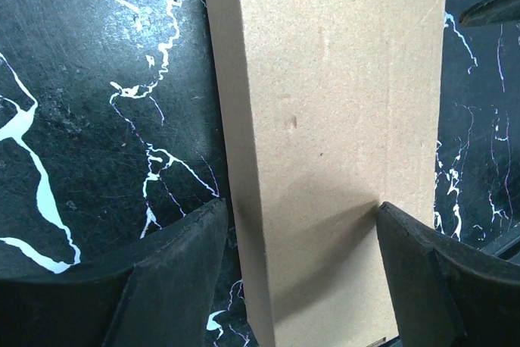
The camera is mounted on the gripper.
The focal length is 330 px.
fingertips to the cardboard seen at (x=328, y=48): 0.069 meters
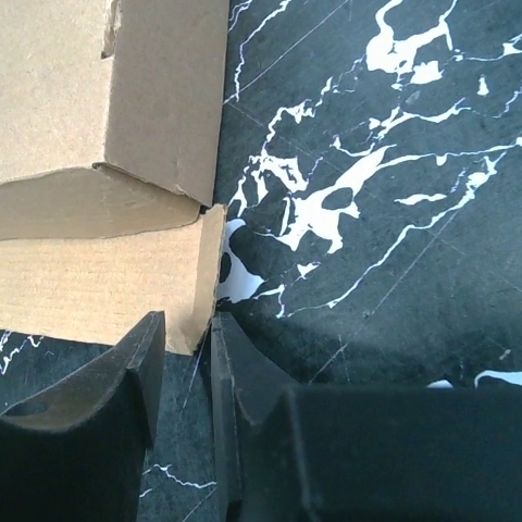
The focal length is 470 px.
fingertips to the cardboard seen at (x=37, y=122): 0.075 meters
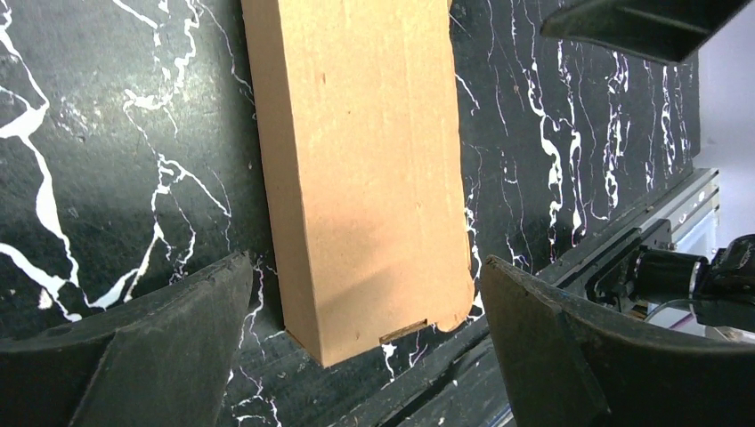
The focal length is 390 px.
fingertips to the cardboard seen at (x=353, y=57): 0.087 meters
